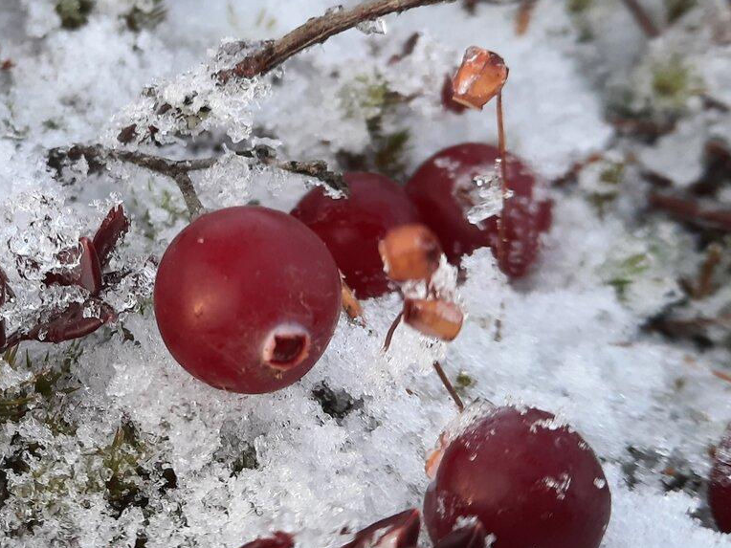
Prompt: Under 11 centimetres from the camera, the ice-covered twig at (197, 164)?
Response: yes

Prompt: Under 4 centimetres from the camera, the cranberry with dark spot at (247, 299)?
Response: no

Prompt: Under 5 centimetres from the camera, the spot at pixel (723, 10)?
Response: no

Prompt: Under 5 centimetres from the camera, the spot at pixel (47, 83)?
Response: no

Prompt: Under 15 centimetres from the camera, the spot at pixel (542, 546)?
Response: yes

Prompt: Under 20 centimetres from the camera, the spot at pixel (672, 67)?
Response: yes

